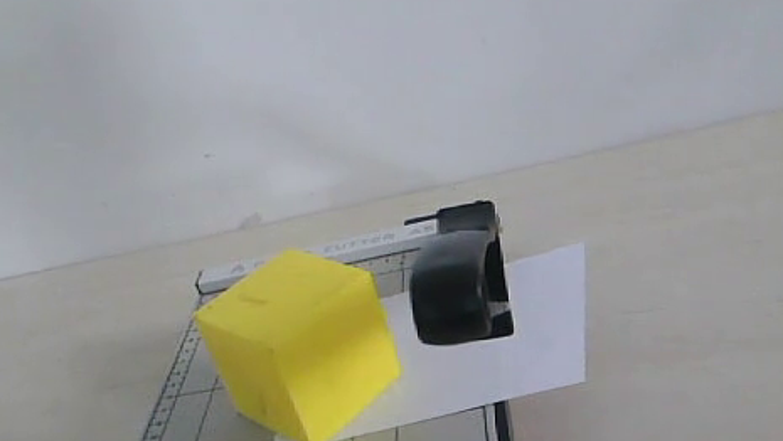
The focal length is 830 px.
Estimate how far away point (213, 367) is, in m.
0.451
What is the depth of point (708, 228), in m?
0.506
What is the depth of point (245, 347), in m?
0.356
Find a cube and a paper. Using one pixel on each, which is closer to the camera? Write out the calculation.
Cube: pixel (298, 339), depth ≈ 34.9 cm
Paper: pixel (445, 381), depth ≈ 38.8 cm
Comparison: 34.9 < 38.8
Closer to the camera: cube
